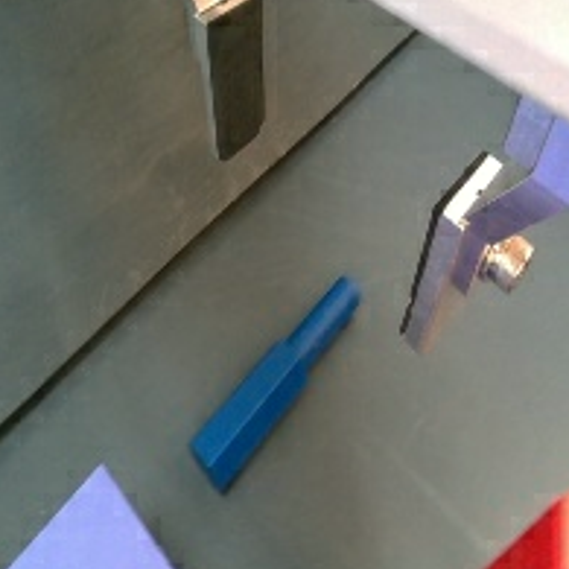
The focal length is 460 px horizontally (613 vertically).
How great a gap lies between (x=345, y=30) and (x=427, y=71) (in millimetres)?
71

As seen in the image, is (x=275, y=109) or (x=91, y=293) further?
(x=275, y=109)

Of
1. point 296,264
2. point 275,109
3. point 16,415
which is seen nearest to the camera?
point 16,415

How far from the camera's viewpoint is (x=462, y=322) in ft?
0.79

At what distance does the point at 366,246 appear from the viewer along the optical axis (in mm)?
267

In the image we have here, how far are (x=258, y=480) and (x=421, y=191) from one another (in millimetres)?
170

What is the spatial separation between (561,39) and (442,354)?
0.18 meters

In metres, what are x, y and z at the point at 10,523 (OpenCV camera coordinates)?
(-0.119, 0.078, 0.195)

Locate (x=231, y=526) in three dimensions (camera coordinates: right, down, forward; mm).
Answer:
(-23, 78, 194)

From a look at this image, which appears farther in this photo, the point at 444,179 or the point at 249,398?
the point at 444,179

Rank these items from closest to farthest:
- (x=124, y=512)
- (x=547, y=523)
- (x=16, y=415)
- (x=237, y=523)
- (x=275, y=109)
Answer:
(x=547, y=523) → (x=124, y=512) → (x=237, y=523) → (x=16, y=415) → (x=275, y=109)

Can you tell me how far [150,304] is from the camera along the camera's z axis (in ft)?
0.82

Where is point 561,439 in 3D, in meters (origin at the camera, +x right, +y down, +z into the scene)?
(0.131, 0.055, 0.210)

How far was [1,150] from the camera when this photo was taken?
0.690ft

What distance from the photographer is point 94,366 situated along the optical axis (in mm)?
232

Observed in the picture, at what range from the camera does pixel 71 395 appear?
0.22 metres

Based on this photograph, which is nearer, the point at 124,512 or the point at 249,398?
the point at 124,512

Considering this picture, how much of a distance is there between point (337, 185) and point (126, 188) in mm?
126

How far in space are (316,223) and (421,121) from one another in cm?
10.5

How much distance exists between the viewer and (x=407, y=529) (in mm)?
192

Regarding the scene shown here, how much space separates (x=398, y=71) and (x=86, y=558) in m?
0.32

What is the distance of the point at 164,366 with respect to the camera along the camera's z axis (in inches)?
9.12

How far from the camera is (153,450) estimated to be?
0.690 feet
